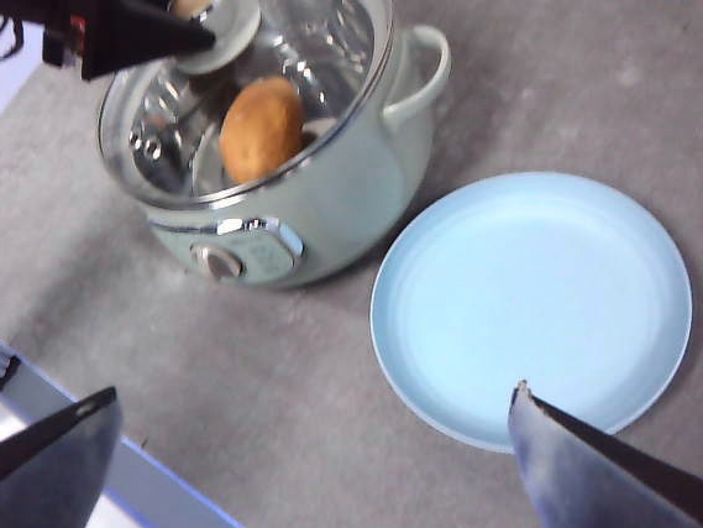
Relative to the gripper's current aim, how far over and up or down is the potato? left 4.2 cm and up 3.7 cm
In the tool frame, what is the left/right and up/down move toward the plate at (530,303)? right 14.9 cm and down 7.4 cm
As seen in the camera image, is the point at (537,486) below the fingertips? yes
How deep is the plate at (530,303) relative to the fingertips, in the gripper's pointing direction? ~24.4 cm
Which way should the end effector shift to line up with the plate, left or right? right
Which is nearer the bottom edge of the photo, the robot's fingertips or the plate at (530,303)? the robot's fingertips
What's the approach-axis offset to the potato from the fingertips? ~32.7 cm
